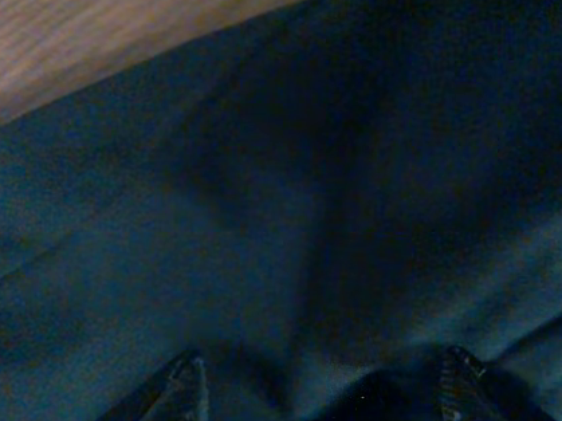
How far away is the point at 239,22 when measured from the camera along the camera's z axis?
14.3 centimetres

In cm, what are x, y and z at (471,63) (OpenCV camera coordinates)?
(6.4, -5.0, 14.2)

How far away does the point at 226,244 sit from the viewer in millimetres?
150

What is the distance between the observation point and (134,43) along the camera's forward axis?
5.73 inches

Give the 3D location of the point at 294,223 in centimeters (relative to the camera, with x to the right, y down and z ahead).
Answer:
(0.5, 0.4, 14.9)

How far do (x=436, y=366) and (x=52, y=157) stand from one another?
14.9 centimetres

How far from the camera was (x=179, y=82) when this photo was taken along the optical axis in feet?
0.471

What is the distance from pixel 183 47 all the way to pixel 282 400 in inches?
4.89

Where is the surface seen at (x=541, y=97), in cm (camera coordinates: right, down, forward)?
(8.9, -3.9, 14.1)

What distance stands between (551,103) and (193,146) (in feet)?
0.401

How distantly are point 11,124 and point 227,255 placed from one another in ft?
0.261

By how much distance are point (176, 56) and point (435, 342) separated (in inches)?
5.15

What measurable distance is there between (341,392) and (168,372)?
9.0 centimetres

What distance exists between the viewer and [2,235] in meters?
0.151

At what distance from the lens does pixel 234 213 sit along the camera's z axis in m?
0.148

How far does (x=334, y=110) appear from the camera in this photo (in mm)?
145

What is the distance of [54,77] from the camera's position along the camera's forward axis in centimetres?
14.7

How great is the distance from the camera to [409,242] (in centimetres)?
14.8
